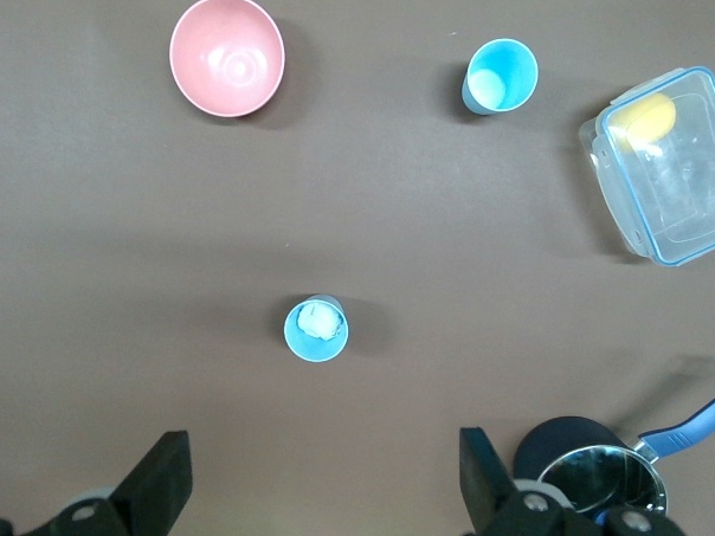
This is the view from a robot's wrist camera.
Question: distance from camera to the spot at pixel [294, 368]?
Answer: roughly 64 cm

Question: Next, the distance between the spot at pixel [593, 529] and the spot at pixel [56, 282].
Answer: roughly 71 cm

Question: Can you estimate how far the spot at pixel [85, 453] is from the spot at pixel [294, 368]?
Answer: roughly 34 cm

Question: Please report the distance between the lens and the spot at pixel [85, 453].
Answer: roughly 67 cm

